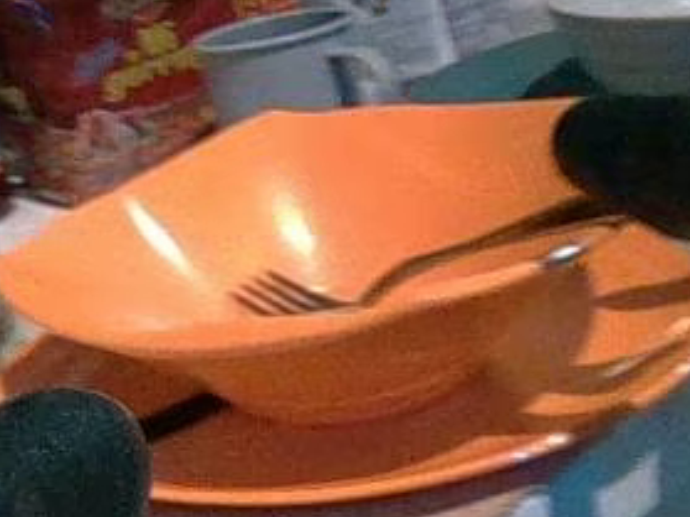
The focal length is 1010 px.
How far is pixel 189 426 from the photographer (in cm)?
29.0

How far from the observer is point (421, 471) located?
0.25 metres

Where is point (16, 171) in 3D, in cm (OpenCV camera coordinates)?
(-18.9, -4.8, 58.7)

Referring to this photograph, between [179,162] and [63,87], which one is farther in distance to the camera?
[63,87]

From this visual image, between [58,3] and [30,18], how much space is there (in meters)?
0.02

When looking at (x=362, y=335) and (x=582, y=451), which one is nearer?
(x=362, y=335)

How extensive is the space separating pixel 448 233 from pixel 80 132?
0.27 metres

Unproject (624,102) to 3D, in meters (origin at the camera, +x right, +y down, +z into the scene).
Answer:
(0.055, -0.030, 0.199)

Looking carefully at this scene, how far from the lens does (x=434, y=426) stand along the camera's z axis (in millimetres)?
271

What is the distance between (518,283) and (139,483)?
13.2 centimetres

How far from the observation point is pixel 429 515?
0.812ft

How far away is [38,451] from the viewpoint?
80 mm

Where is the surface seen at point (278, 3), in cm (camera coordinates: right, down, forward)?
(-3.9, -14.7, 60.6)

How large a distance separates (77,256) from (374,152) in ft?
0.38

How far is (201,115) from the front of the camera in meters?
0.58

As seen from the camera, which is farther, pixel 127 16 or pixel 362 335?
pixel 127 16

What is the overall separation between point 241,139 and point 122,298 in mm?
94

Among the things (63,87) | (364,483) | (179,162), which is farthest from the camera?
(63,87)

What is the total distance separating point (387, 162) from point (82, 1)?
9.55 inches

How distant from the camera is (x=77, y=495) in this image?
8.4 centimetres

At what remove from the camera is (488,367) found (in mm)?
294

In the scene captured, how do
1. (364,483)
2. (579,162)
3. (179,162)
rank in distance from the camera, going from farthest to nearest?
(179,162), (364,483), (579,162)

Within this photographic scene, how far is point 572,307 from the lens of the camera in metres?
0.32
